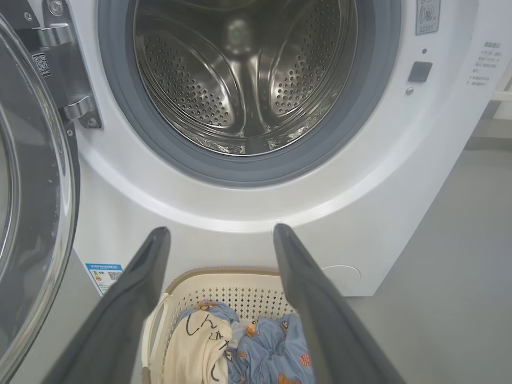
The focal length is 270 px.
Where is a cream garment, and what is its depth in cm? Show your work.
Pixel: (194, 364)
Opposite edges: (168, 345), (224, 350)
Apparent size = √((224 − 168)² + (350 − 345)²) = 56 px
True size ≈ 8.6 cm
Distance = focal length × true size / apparent size = 270 × 8.6 / 56 = 41.5 cm
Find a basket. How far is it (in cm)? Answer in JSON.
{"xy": [247, 288], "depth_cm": 48.1}
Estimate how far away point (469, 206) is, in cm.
81.7
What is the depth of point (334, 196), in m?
0.400
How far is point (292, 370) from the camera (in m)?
0.382
